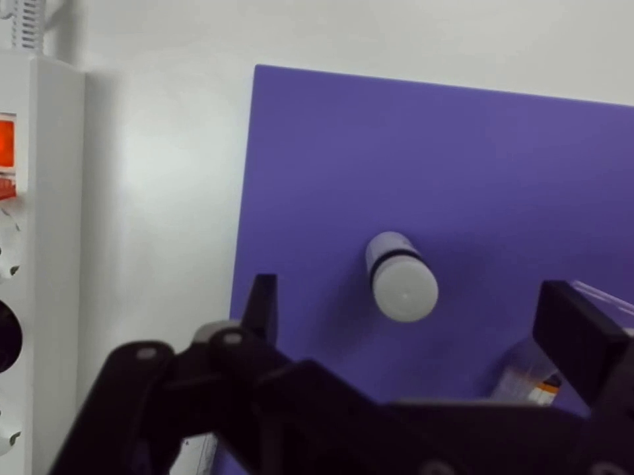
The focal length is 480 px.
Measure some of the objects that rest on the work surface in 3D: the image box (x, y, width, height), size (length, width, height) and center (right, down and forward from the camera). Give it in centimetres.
1. white cylindrical vial: [366, 232, 73, 90]; [2.2, 2.0, 8.2]; [3.2, 1.2, 20.2] cm

